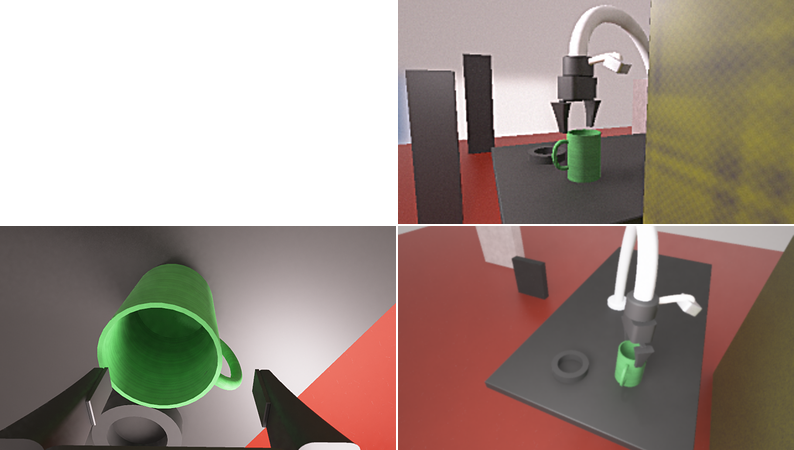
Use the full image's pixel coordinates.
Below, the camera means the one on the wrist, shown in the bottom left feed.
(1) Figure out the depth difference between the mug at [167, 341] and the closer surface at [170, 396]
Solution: 0.075 metres.
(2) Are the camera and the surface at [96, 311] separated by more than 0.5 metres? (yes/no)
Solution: No.
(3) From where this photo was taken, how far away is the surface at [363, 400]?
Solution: 1.419 metres.
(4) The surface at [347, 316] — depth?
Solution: 0.270 metres.
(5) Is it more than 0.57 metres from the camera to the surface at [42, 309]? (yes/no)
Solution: No.
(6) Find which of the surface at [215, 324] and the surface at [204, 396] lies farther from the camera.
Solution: The surface at [204, 396].
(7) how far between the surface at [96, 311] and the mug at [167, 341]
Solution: 0.079 metres.
